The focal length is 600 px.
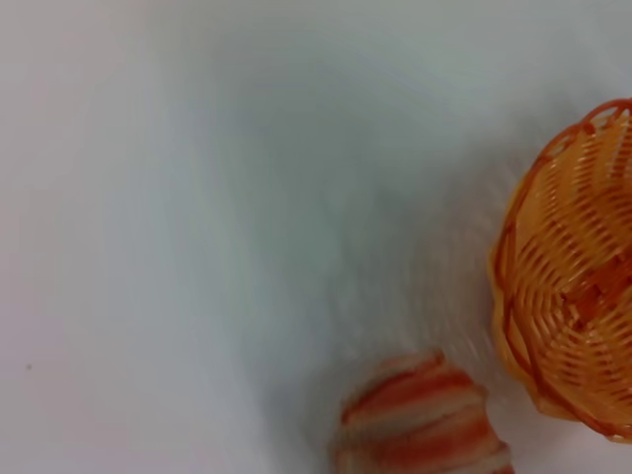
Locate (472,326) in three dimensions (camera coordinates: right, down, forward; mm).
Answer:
(68, 36, 254)

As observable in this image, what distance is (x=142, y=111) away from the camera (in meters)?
0.235

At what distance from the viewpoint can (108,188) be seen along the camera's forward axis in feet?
0.721

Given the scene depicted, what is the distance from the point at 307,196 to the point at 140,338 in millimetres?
88

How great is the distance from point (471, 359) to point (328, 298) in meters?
0.066

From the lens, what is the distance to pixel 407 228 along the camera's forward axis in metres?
0.260

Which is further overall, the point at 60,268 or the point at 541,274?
the point at 541,274

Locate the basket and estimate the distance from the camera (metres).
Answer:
(574,287), 0.255 metres

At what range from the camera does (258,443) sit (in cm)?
20.7

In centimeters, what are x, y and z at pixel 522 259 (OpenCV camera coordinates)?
(8.9, 0.8, 25.3)

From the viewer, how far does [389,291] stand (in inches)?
9.70

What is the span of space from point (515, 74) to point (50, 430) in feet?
0.883

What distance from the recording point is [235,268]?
226 millimetres

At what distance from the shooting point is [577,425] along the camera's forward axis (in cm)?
25.5

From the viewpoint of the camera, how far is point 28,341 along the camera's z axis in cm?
19.3

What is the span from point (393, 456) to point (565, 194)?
14.9 cm

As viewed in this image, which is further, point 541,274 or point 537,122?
point 537,122

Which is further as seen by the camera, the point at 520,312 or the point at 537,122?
the point at 537,122
